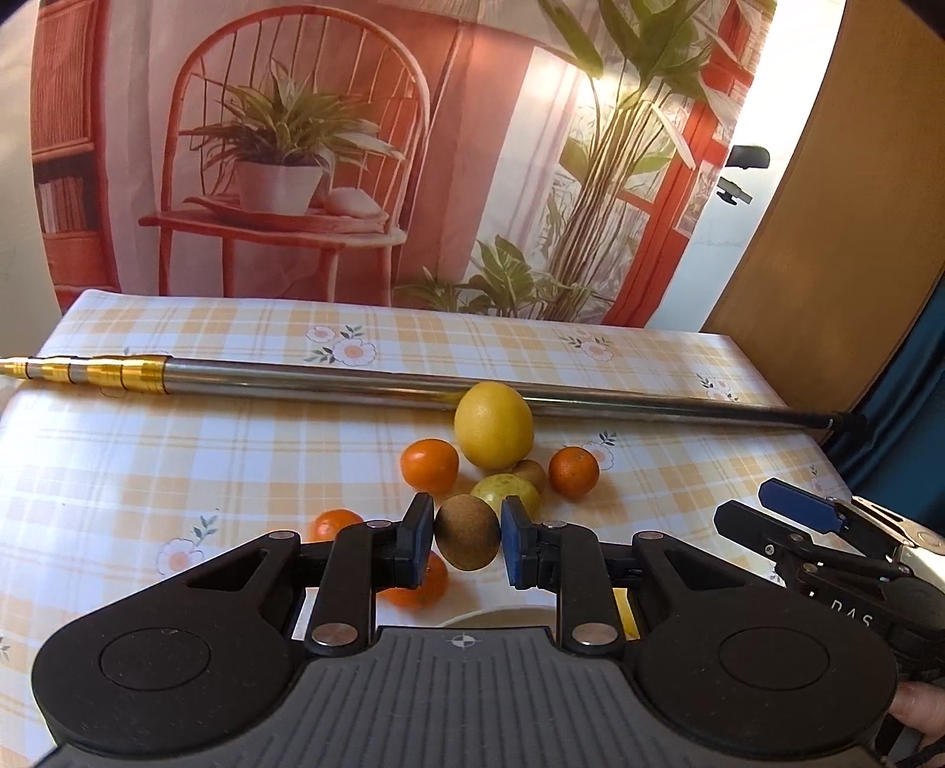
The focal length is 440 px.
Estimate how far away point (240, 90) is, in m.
0.456
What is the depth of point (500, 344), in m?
0.451
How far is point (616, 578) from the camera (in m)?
0.091
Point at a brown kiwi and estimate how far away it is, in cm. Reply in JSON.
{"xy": [464, 523], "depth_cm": 13.5}
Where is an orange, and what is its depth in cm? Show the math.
Position in the image: (428, 462)
Edge pixels: (400, 465), (458, 465)
Size in the image = 458 - 400 = 58 px
True size ≈ 3.8 cm
Distance = focal length × true size / size in the image = 440 × 3.8 / 58 = 28.8 cm
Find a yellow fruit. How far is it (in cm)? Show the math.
Position in the image: (494, 428)
Edge pixels: (454, 427), (532, 423)
Size in the image = √((532 - 454)² + (427 - 423)²) = 78 px
True size ≈ 5.4 cm
Distance = focal length × true size / size in the image = 440 × 5.4 / 78 = 30.5 cm
